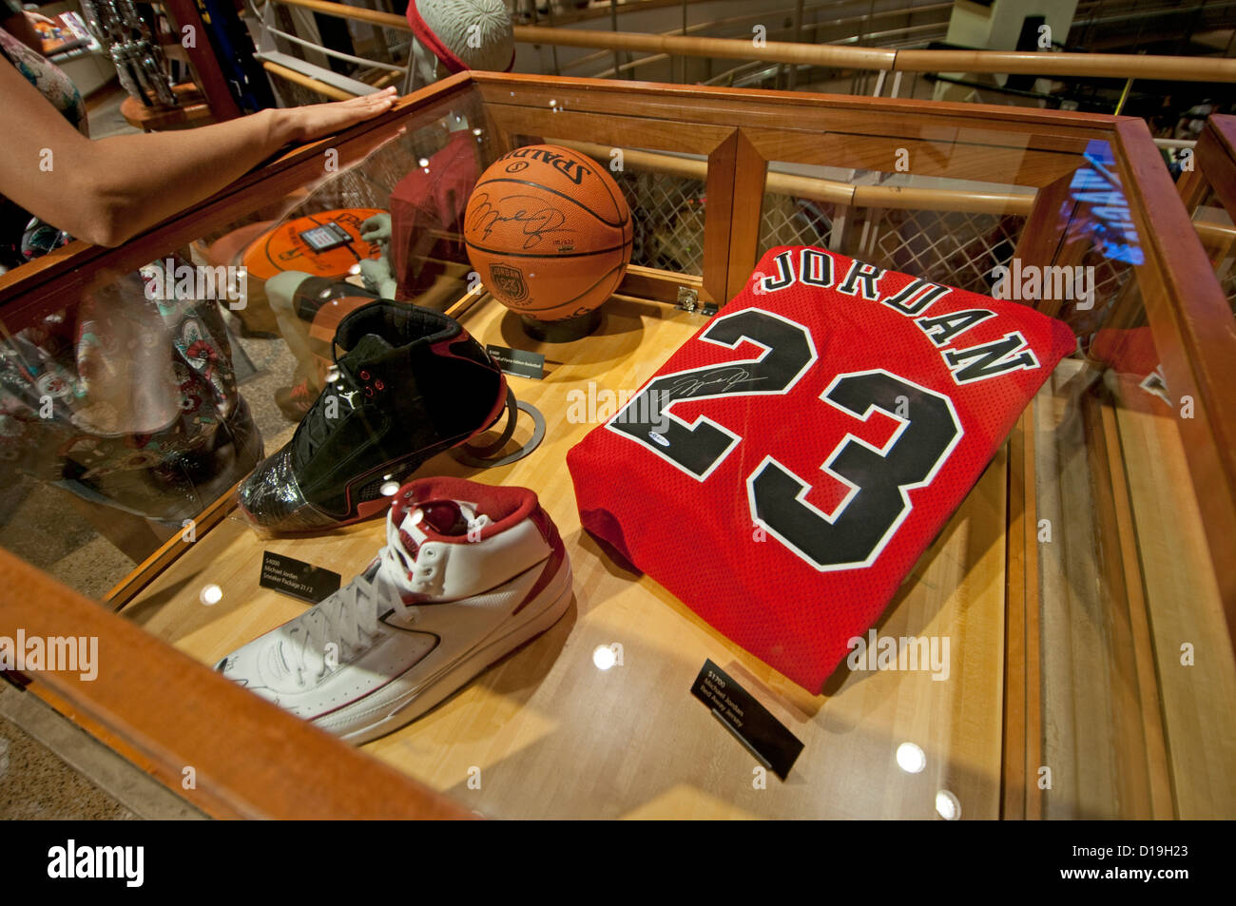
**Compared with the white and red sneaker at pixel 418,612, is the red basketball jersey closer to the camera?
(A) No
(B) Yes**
A

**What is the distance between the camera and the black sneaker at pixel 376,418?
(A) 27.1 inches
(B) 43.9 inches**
A

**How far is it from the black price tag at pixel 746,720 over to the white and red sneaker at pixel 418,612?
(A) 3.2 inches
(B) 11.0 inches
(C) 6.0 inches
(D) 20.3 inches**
B

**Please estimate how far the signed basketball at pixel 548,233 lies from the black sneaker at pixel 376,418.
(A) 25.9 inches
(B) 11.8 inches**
B

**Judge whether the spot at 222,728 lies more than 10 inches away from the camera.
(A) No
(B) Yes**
B

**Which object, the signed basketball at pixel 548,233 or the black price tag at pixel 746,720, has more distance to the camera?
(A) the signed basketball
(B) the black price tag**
A

